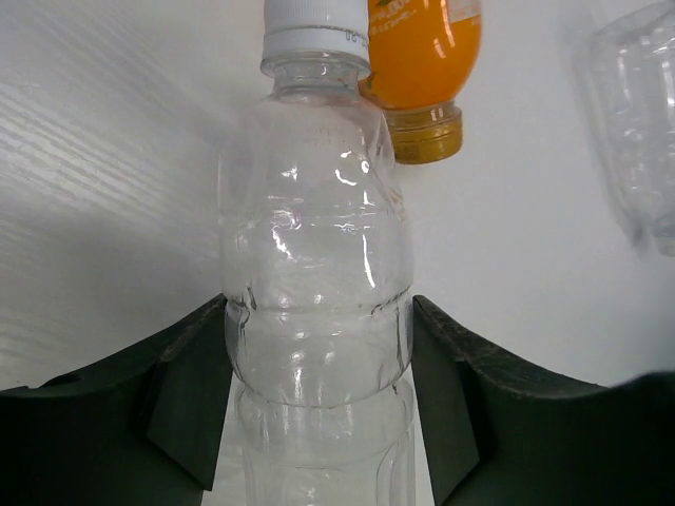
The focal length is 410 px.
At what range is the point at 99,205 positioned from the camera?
154 mm

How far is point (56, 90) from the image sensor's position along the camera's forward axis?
145mm

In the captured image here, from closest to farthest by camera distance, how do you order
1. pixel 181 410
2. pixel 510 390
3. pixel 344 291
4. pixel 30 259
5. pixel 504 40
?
pixel 510 390 < pixel 181 410 < pixel 344 291 < pixel 30 259 < pixel 504 40

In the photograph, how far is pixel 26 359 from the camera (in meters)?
0.144

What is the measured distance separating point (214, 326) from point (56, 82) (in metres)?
0.107

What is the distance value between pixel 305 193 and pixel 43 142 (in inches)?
4.04

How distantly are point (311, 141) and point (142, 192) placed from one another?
0.281 ft

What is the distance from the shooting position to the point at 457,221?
0.260m

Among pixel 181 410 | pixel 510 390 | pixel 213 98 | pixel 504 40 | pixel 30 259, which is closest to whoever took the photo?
pixel 510 390

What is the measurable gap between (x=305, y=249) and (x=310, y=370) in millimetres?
35

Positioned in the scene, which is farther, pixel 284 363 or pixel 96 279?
pixel 96 279

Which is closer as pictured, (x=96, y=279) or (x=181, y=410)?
(x=181, y=410)

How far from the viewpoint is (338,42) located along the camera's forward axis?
0.368ft

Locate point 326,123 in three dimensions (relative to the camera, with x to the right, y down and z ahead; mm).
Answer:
(-4, -38, 115)

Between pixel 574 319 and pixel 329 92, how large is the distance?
315mm

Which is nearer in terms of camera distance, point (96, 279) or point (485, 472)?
point (485, 472)

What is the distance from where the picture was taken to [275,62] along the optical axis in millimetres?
116

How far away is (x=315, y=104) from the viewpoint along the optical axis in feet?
0.381

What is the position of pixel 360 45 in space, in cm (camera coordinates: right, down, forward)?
(0.6, -6.0, 11.6)

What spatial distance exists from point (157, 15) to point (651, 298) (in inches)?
19.44

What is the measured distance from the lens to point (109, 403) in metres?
0.066

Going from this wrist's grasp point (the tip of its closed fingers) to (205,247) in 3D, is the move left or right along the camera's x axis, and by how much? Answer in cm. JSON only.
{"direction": "left", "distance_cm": 5.2}

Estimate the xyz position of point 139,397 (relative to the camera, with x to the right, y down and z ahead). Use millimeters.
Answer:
(-38, 26, 77)

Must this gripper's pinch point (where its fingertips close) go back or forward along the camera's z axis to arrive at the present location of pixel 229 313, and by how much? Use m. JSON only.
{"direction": "back", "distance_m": 0.024}

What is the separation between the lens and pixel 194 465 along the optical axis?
10.5 cm

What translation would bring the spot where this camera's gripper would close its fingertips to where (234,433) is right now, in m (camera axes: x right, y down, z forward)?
(-0.042, 0.063, 0.037)

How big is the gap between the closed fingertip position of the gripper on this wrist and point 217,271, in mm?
57
